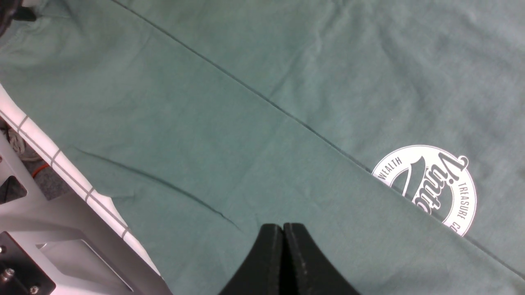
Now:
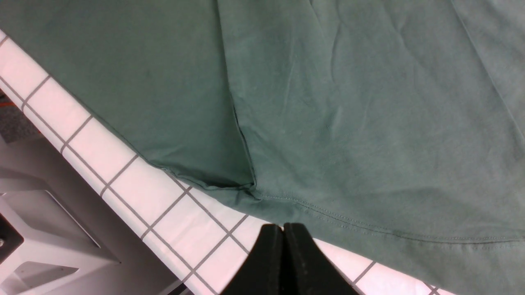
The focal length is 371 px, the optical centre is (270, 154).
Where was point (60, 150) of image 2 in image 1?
[85, 199]
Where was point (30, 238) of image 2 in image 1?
[63, 284]
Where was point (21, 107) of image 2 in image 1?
[50, 164]
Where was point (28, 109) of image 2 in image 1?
[57, 166]
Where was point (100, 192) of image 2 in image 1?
[121, 235]
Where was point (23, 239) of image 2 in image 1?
[55, 285]
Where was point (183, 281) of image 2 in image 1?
out of view
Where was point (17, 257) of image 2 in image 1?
out of view
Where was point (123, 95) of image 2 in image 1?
[136, 145]
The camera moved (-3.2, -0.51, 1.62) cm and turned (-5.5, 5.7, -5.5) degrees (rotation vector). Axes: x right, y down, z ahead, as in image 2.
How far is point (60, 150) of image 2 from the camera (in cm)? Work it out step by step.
In image 1: (85, 199)
Lens distortion: small
Corrected for the turn = (85, 199) rotated by (5.5, -5.7, 5.5) degrees = (35, 144)
Disparity in x = 35 - 60 = -25 px
Pixels from centre = 35 - 270 = -235 px
Depth = (focal length * move right - pixels from centre * move ahead) / disparity = (371 * (-3.2) - (-235) * 1.62) / (-25) = (-1187.2 - (-380.7)) / (-25) = -806.5 / (-25) = 32.3 cm
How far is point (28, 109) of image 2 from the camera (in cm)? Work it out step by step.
In image 1: (57, 166)
Lens distortion: small
Corrected for the turn = (57, 166) rotated by (5.5, -5.7, 5.5) degrees = (5, 106)
Disparity in x = 5 - 28 = -23 px
Pixels from centre = 5 - 270 = -265 px
Depth = (focal length * move right - pixels from centre * move ahead) / disparity = (371 * (-3.2) - (-265) * 1.62) / (-23) = (-1187.2 - (-429.3)) / (-23) = -757.9 / (-23) = 33.0 cm
